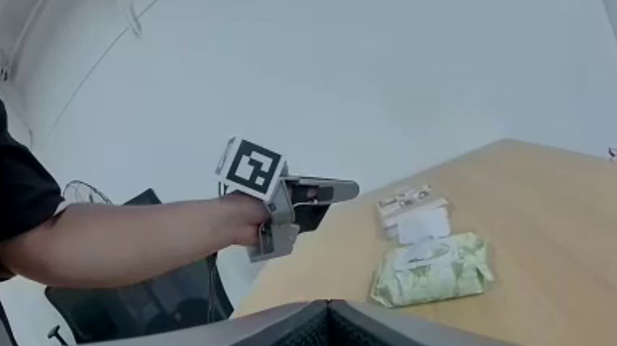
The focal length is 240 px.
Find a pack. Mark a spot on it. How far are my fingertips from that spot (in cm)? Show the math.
Where the fingertips would meet: pixel (318, 300), depth ≈ 10.7 cm
Pack: pixel (434, 271), depth ≈ 33.7 cm
Ahead = object depth - fingertip depth = 33.7 - 10.7 = 23.0 cm
Right of the fingertips ≈ 15.8 cm
Down from the fingertips ≈ 7.5 cm
Straight-line distance = sqrt(ahead^2 + right^2 + down^2) = sqrt(23.0^2 + 15.8^2 + 7.5^2) = 28.9 cm
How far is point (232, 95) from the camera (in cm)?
104.6
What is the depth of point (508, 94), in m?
0.896
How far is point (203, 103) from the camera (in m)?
1.074
